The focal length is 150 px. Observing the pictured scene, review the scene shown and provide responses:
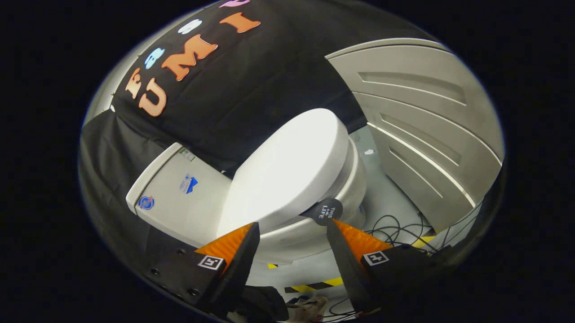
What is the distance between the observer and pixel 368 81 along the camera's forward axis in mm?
228

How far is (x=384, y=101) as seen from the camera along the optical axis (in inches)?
9.18

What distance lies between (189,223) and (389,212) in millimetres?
677

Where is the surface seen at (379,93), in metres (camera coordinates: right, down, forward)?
(0.186, -0.170, 0.228)

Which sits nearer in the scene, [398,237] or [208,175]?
[398,237]

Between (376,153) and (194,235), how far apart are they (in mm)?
885

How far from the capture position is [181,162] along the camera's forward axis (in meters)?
0.425

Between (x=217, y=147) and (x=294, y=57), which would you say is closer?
(x=294, y=57)

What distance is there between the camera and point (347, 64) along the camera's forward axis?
9.23 inches

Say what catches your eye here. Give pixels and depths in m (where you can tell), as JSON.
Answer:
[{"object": "white cistern", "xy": [177, 195], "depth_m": 0.335}, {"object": "bowl", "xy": [314, 233]}, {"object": "grey floor", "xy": [382, 197], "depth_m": 0.496}, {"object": "grey panelled wall", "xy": [422, 130]}]

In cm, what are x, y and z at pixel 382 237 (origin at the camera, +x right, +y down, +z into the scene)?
(31.7, 29.6, 36.6)

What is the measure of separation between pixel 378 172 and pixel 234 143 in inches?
46.87

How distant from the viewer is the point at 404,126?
0.225m

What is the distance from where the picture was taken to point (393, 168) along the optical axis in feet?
1.330

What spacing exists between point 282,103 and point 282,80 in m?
0.228

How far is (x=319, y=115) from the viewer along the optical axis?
321mm

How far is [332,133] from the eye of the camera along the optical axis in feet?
0.745
